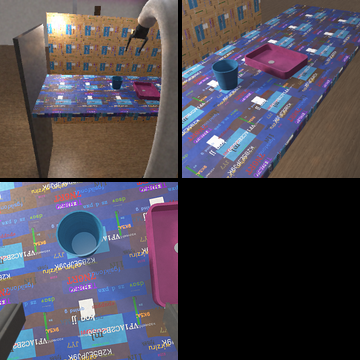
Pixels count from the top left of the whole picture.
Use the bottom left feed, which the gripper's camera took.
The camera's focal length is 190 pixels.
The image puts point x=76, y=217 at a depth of three hundred fifty-six millimetres.
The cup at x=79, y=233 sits four hundred eleven millimetres from the camera.
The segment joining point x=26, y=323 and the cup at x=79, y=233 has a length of two hundred twenty-six millimetres.
